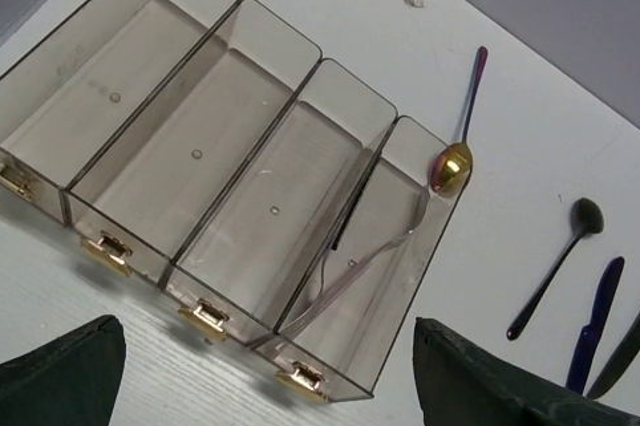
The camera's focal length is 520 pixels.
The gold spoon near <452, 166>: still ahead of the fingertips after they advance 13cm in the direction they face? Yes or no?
Yes

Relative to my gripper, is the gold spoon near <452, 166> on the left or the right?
Right

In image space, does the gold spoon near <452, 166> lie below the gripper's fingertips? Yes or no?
No

